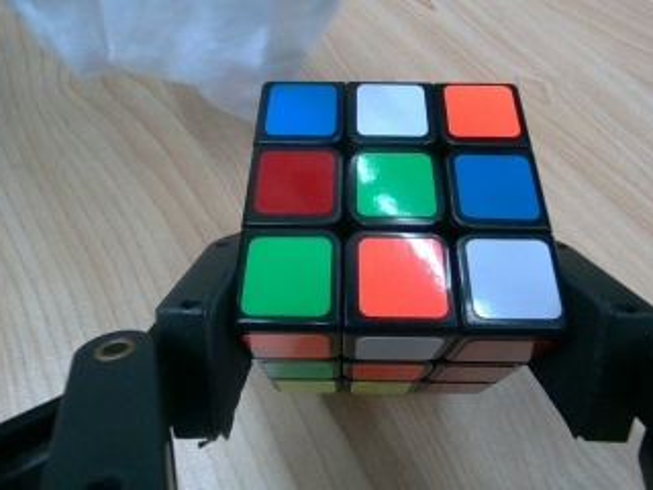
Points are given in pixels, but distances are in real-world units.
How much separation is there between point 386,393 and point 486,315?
4.5cm

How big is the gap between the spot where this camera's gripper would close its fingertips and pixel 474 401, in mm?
60

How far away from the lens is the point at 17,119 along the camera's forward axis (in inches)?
8.01

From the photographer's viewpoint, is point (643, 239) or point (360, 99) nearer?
point (360, 99)

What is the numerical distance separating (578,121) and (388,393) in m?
0.164

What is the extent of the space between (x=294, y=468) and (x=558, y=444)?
0.260ft

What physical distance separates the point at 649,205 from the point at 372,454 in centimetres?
14.6

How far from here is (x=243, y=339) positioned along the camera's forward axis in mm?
70

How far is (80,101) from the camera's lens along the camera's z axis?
20.9 cm

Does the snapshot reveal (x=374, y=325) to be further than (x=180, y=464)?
No

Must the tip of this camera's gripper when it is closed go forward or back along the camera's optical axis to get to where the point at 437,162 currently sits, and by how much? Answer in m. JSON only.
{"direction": "back", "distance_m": 0.035}

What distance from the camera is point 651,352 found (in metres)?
0.061

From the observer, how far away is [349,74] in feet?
0.700

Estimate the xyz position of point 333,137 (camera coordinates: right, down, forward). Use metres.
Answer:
(0.001, -0.019, 0.080)

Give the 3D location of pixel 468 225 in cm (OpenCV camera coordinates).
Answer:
(2.3, -0.3, 7.1)

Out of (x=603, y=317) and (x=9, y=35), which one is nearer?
(x=603, y=317)

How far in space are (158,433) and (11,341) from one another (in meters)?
0.134

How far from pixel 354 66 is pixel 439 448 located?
0.172 metres

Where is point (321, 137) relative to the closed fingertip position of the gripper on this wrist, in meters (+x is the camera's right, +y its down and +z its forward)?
(-0.013, -0.026, -0.032)

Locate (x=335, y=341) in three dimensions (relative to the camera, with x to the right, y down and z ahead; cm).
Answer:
(0.1, 1.5, 6.8)

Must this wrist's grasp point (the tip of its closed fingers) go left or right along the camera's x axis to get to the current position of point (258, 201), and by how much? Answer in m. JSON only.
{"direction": "left", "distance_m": 0.024}

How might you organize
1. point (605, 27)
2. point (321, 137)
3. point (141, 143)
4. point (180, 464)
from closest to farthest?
point (321, 137), point (180, 464), point (141, 143), point (605, 27)

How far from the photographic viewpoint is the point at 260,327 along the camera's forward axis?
0.213 feet

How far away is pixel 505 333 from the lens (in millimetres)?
64

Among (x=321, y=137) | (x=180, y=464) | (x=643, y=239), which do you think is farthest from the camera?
(x=643, y=239)

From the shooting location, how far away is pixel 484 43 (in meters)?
0.223

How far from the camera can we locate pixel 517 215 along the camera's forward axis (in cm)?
7.2
